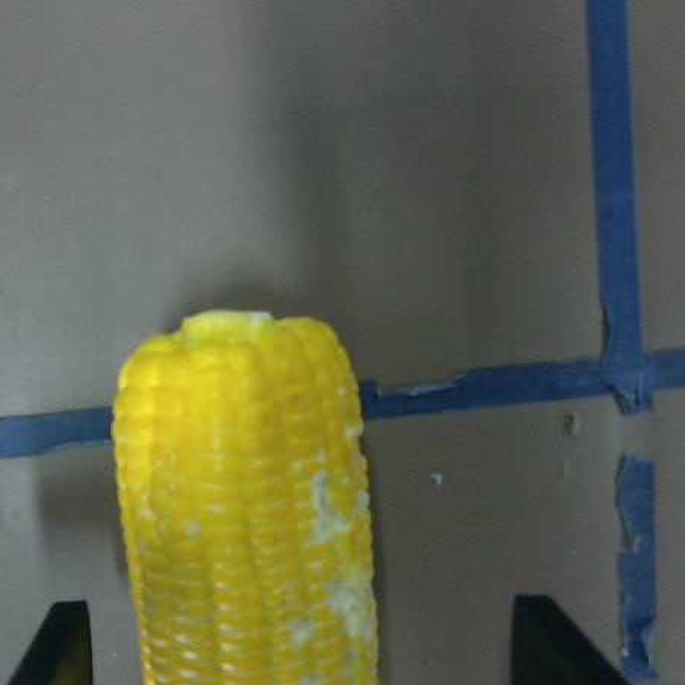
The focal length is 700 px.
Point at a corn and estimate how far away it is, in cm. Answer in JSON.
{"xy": [242, 477], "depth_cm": 12.6}
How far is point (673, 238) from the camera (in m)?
0.171
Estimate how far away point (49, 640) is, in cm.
13.0
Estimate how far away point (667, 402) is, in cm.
17.5
